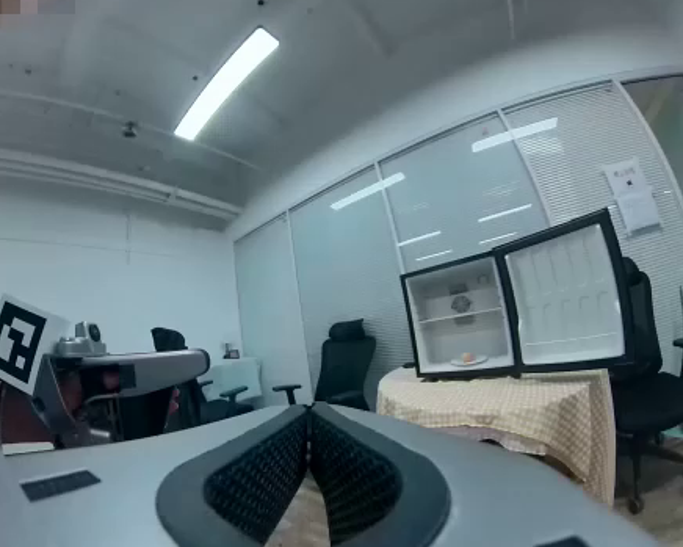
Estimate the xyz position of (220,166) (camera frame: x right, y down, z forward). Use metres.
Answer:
(-1.702, -1.571, 3.005)

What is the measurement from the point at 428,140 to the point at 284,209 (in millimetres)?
1630

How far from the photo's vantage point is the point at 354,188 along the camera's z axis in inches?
85.24

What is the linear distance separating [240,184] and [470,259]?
3300 mm

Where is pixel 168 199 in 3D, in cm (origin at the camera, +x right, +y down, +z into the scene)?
(-200.4, -91.1, 230.9)

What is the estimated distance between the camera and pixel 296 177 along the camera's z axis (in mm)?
2586

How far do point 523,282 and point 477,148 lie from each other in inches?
54.16

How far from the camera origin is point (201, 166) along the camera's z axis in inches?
113.16

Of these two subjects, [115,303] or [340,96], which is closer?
[115,303]

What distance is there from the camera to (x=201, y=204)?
272.4 cm

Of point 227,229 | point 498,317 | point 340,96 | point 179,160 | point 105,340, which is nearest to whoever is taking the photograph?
point 498,317

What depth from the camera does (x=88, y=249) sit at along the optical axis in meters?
1.747

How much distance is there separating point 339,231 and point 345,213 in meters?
0.170

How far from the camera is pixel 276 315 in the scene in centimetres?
255.5

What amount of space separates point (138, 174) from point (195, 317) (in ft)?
6.347

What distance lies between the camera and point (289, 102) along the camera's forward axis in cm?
242.0

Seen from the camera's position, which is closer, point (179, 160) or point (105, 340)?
point (105, 340)

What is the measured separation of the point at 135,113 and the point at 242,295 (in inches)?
98.48

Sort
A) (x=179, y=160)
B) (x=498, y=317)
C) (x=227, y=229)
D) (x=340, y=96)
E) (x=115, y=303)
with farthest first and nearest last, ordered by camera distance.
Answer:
(x=227, y=229)
(x=179, y=160)
(x=340, y=96)
(x=115, y=303)
(x=498, y=317)

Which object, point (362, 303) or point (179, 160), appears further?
point (179, 160)

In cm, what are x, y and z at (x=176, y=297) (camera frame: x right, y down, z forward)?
(-198.3, 26.4, 243.5)

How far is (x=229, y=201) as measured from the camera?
10.402 ft

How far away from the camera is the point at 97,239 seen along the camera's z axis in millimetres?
1856
